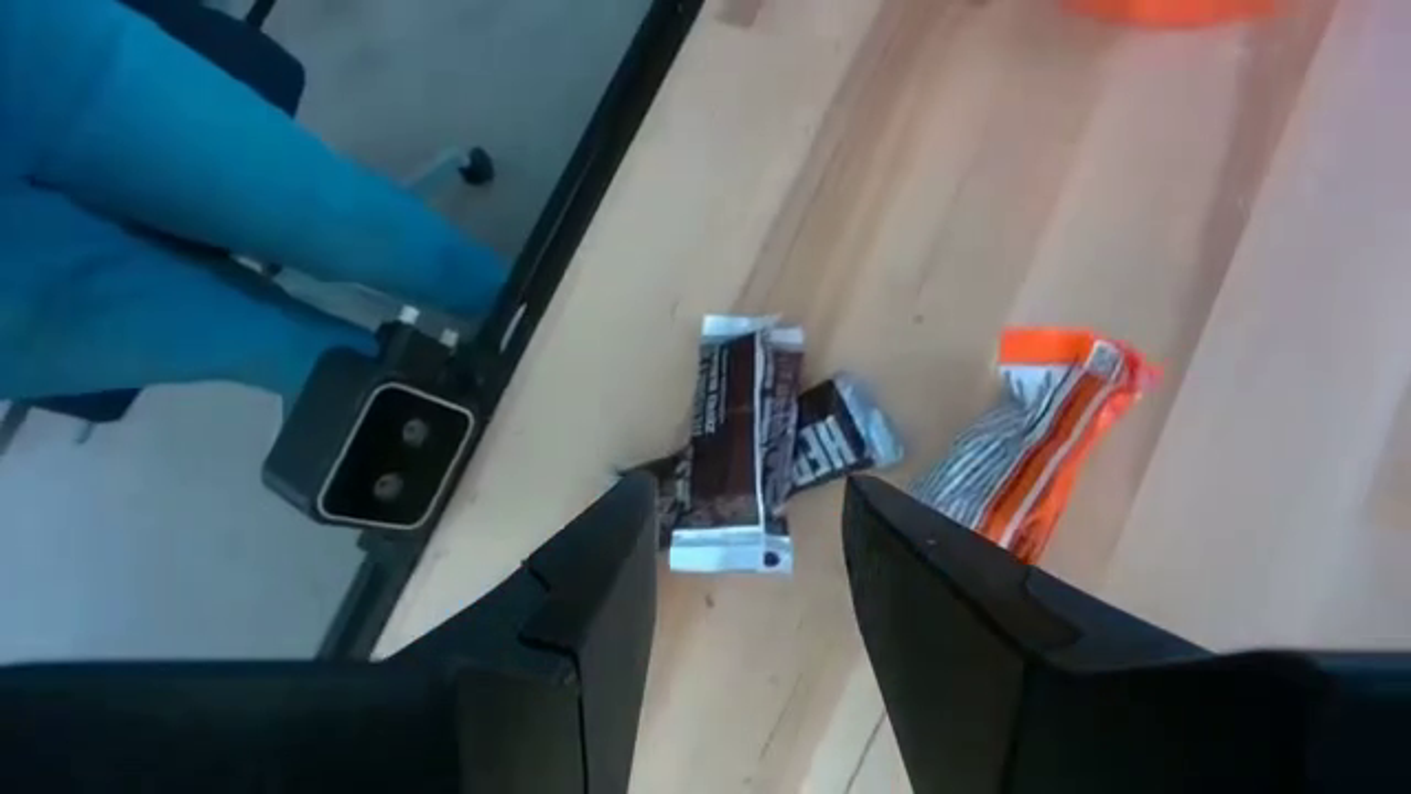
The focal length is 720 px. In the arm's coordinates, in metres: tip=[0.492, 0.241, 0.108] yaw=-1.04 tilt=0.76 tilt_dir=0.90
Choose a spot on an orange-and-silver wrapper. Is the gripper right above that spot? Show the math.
Orange-and-silver wrapper: at (1074, 376)
Going straight down, the gripper lands at: (859, 573)
Gap right in the image ≈ 0.059 m
Gap up in the image ≈ 0.044 m
Image right, in the arm's axes = (cos(yaw), sin(yaw)) = (cos(-1.04), sin(-1.04)) = (0.506, -0.862)
Image up, in the arm's axes = (-sin(yaw), cos(yaw)) = (0.862, 0.506)
Move = gap right × image right + gap up × image up = 0.059 × (0.506, -0.862) + 0.044 × (0.862, 0.506) = (0.068, -0.029) m
New position = tip + move = (0.492, 0.241) + (0.068, -0.029) = (0.560, 0.212) m
Length of the move = √(0.068² + (-0.029)²) = 0.074 m
Lined up (within 0.02 m)? 0.074 ≥ 0.02, so no
